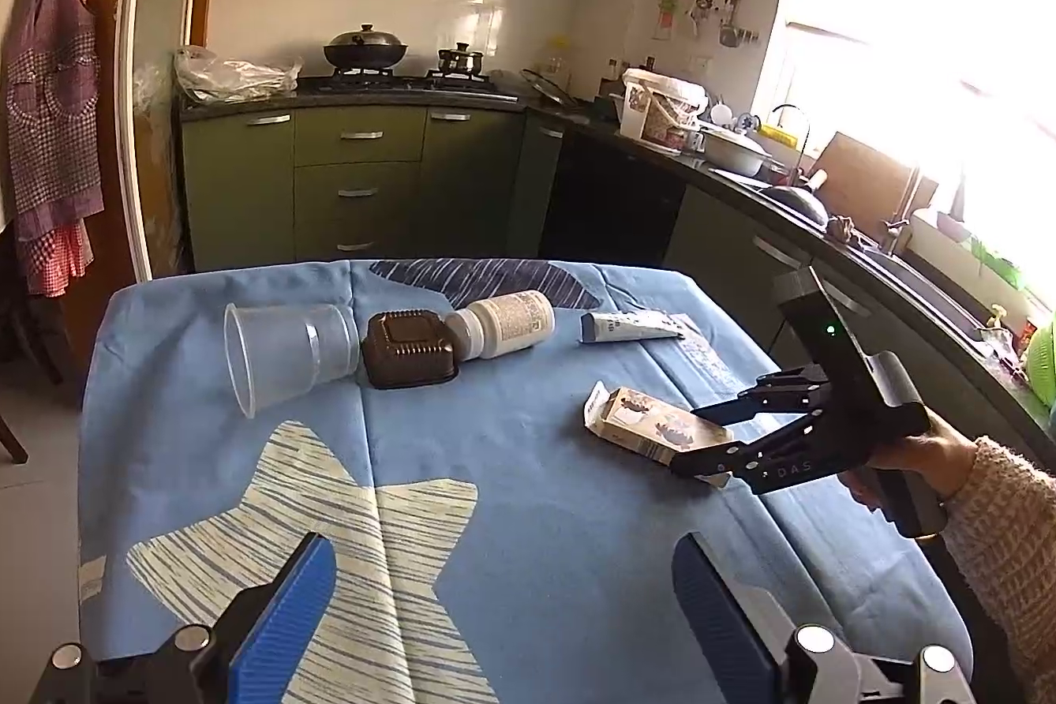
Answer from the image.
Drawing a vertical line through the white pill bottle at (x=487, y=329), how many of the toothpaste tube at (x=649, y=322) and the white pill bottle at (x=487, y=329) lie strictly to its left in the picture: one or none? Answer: none
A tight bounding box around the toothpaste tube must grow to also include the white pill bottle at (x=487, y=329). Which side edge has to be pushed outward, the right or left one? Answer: left
